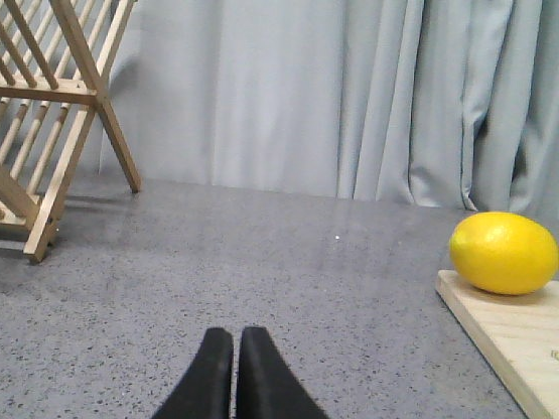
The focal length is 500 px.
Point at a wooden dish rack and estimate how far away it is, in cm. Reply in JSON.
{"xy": [10, 106], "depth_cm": 58.3}
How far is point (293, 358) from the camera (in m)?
0.33
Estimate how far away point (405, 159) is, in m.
0.74
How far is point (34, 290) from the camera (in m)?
0.39
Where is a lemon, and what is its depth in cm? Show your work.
Location: (504, 253)
Opposite edges: (504, 212), (504, 294)
Size in the image = 294 - 212 = 82 px
Physical size: about 6.3 cm
Depth = focal length * physical size / size in the image = 500 * 6.3 / 82 = 38.4 cm
